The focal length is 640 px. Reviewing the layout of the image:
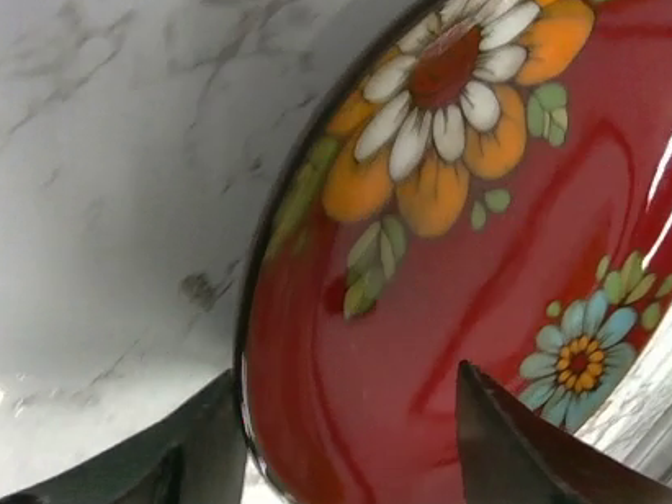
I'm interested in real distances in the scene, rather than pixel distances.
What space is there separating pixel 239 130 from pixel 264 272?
0.094 feet

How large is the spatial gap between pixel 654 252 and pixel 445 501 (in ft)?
0.34

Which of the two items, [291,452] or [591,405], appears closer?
[291,452]

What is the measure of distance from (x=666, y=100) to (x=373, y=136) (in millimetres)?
87

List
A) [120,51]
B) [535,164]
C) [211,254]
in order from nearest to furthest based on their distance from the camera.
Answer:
[120,51], [211,254], [535,164]

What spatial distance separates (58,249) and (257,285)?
0.125ft

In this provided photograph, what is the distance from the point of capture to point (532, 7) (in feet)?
0.44

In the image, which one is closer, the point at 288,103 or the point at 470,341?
the point at 288,103

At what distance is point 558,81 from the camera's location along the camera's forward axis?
0.498ft

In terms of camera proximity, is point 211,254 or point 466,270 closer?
point 211,254

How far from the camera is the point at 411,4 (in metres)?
0.14

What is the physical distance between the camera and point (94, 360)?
13.7 centimetres

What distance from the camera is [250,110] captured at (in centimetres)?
12.9

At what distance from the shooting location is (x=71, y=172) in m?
0.12

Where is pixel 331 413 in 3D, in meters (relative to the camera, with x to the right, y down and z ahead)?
(-0.001, 0.040, 0.159)

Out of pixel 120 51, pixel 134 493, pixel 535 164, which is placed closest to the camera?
pixel 134 493

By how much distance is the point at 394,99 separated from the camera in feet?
0.43

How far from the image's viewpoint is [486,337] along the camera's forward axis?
18.4cm

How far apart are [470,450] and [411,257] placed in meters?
0.05

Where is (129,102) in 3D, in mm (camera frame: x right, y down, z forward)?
(-37, -27, 118)

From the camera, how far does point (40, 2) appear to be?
0.10 m

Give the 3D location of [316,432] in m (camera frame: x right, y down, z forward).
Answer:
(-0.005, 0.045, 0.156)

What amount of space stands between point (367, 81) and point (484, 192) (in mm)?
49
